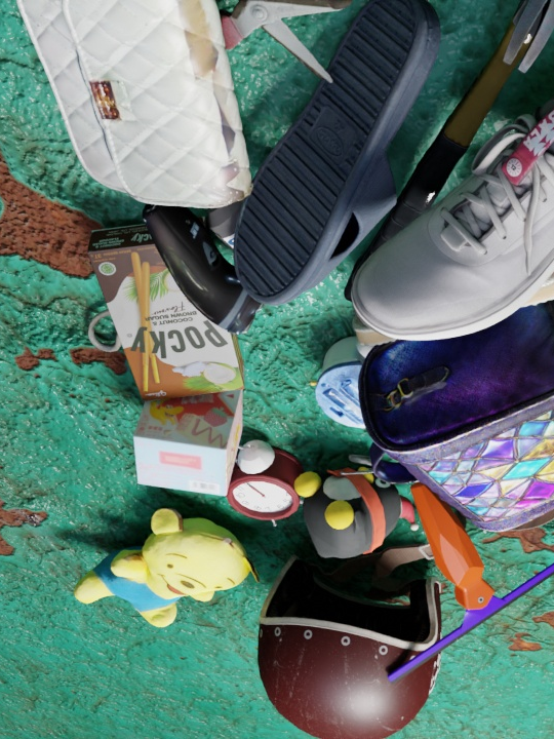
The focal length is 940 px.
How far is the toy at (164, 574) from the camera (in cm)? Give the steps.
Edges: (75, 596), (254, 572)
Real size: about 22.1 cm
Size in pixels = sqrt((254 - 75)^2 + (596 - 572)^2) = 181 px
Distance from the camera = focal length * real size / size in pixels = 940 * 22.1 / 181 = 114.8 cm
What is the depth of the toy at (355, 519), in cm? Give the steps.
Edges: (303, 513), (416, 513)
Real size: about 12.4 cm
Size in pixels = 416 - 303 = 113 px
Distance from the camera = focal length * real size / size in pixels = 940 * 12.4 / 113 = 103.2 cm
